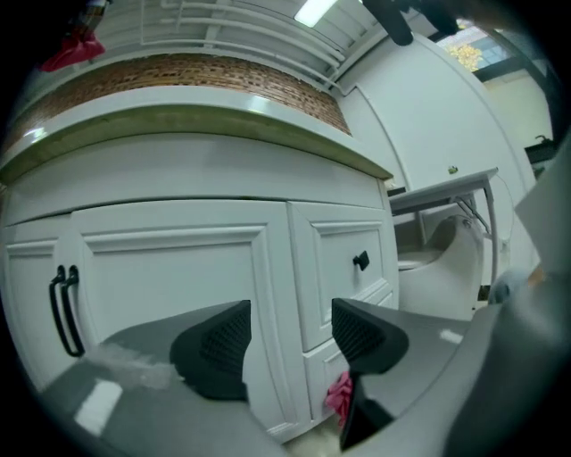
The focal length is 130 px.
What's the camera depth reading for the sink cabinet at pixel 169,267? 10.6 centimeters
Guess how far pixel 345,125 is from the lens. 131.9 centimeters
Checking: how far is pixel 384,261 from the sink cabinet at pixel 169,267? 39.7 centimeters
